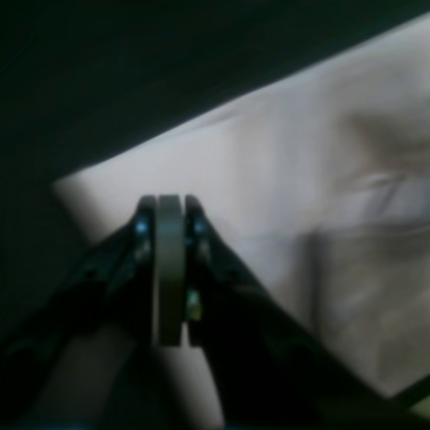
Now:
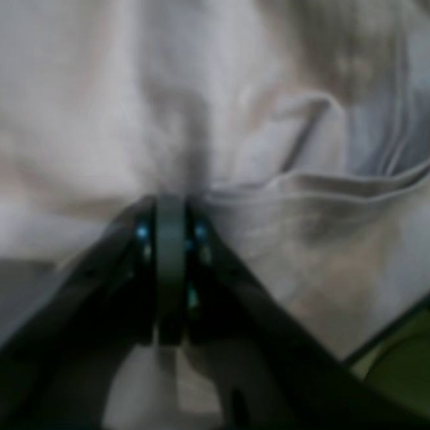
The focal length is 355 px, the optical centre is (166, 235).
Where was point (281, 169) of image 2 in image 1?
[359, 227]
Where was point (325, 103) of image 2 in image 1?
[388, 185]
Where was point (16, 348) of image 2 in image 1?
on the gripper
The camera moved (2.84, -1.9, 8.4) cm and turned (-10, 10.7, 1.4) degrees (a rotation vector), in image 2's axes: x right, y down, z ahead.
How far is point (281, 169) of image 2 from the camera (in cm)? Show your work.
Match in image 1: (359, 227)
Lens distortion: small
With the camera's turn undone = (359, 227) rotated by (10, -10.7, -1.4) degrees = (282, 163)
Parallax in y = 163 - 169 = -6 px, too small to triangulate
Depth by eye ≈ 13.1 cm
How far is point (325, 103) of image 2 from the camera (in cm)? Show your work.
Match in image 1: (388, 185)
Lens distortion: small
With the camera's turn undone = (388, 185) rotated by (10, -10.7, -1.4) degrees = (309, 123)
Parallax in y = 123 - 103 = 20 px
Pixels from centre = 123 - 235 = -112 px
Depth = (focal length × move down - pixels from centre × move ahead) / parallax = (355 × (-1.9) - (-112) × 8.4) / 20 = (-674.5 - (-940.8)) / 20 = 266.3 / 20 = 13.3 cm
